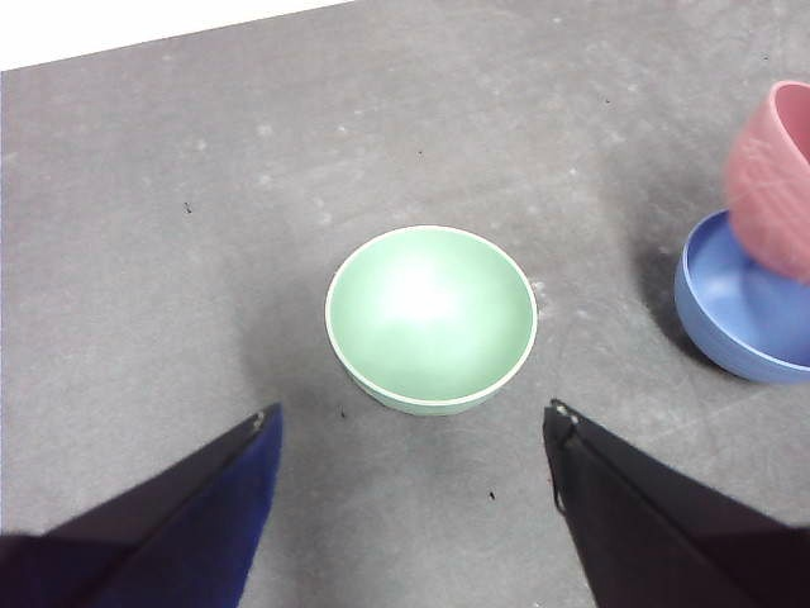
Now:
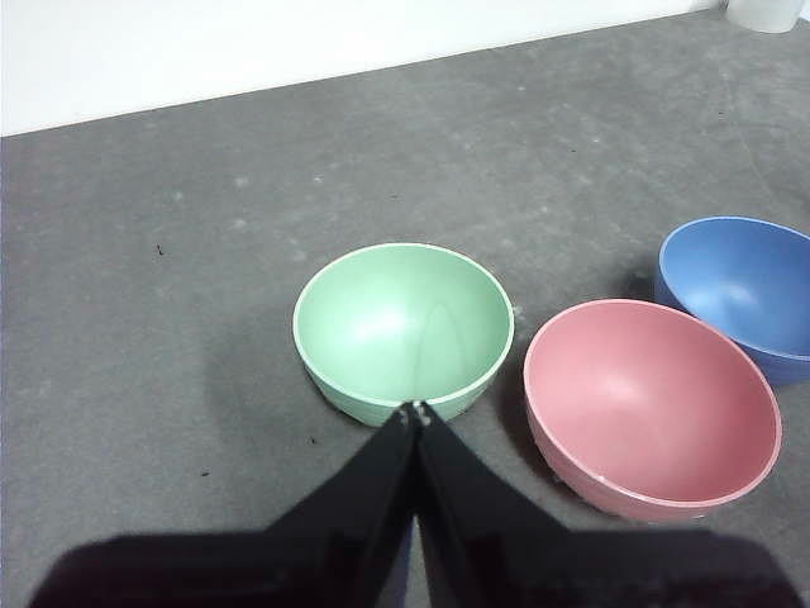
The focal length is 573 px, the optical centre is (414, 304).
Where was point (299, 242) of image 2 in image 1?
[325, 203]
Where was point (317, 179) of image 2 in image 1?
[341, 128]
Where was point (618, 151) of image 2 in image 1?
[654, 103]
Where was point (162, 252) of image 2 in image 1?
[190, 210]
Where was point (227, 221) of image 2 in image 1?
[252, 176]
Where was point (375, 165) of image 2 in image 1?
[400, 113]
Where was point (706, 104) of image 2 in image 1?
[753, 47]
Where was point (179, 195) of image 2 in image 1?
[202, 144]
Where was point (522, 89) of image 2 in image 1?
[558, 21]
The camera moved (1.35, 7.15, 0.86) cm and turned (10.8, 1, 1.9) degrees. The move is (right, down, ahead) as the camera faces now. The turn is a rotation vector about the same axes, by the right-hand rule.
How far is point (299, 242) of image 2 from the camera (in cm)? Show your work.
Match in image 1: (325, 203)
Lens distortion: small
Without the rotation = (325, 203) rotated by (-10.8, -1, -1.9) degrees = (315, 315)
Shift in y = 315 − 242 = 73 px
Pixels from centre = 315 − 304 = 11 px
Depth = (focal length × move down − pixels from centre × move ahead) / shift = (573 × 7.15 − 11 × 0.86) / 73 = (4096.95 − 9.46) / 73 = 4087.49 / 73 = 56.0 cm
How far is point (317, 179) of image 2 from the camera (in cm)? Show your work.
Match in image 1: (341, 128)
Lens distortion: small
Without the rotation = (341, 128) rotated by (-10.8, -1, -1.9) degrees = (330, 243)
Shift in y = 243 − 179 = 64 px
Pixels from centre = 243 − 304 = -61 px
Depth = (focal length × move down − pixels from centre × move ahead) / shift = (573 × 7.15 − (-61) × 0.86) / 64 = (4096.95 − (-52.46)) / 64 = 4149.41 / 64 = 64.8 cm
